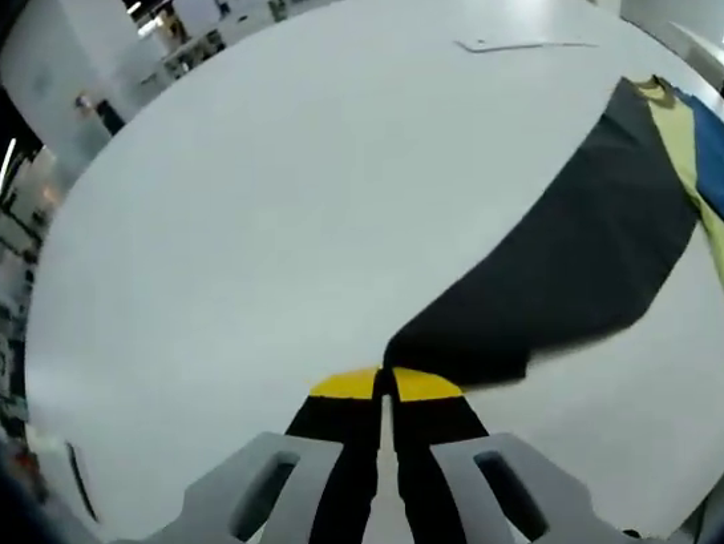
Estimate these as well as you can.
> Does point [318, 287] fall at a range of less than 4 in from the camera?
No
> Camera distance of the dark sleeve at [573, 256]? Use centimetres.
About 14.1 cm
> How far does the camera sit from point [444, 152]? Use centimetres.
About 20.2 cm
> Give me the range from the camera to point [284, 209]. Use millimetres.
About 221 mm
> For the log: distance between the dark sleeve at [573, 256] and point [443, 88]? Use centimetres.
About 21.2 cm
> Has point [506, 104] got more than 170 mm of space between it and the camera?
Yes
